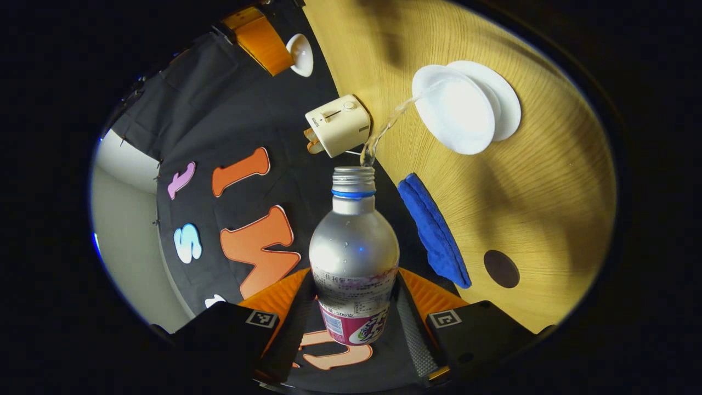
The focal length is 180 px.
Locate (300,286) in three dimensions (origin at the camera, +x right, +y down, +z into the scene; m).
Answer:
(-0.034, 0.068, 0.105)

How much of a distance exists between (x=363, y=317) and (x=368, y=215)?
8.7cm

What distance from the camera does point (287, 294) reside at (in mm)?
92

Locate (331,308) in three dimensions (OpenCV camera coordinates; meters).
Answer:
(-0.013, 0.089, 0.106)

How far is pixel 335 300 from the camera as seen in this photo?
0.332ft

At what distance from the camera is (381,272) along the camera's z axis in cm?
9.6

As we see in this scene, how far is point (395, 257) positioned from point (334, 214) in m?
0.050

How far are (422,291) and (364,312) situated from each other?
0.044 metres

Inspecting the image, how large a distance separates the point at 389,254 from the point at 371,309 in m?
0.051

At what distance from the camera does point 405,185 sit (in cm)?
47.3

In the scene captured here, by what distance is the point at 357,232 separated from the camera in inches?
3.90

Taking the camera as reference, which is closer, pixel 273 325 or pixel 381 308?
pixel 273 325

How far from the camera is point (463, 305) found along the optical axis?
0.069 metres

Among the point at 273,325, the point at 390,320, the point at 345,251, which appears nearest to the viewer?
the point at 273,325

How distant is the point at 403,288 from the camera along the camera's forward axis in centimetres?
10.3

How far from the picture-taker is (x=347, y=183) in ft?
0.331

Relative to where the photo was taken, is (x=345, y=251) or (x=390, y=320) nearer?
(x=345, y=251)

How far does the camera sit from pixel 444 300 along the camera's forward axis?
0.261 ft

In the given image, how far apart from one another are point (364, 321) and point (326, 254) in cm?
7.3

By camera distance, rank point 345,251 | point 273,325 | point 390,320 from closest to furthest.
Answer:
point 273,325 → point 345,251 → point 390,320

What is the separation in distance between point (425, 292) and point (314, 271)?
0.076 m

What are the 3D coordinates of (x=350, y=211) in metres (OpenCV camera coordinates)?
(0.000, 0.007, 0.104)

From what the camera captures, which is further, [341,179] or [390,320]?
[390,320]
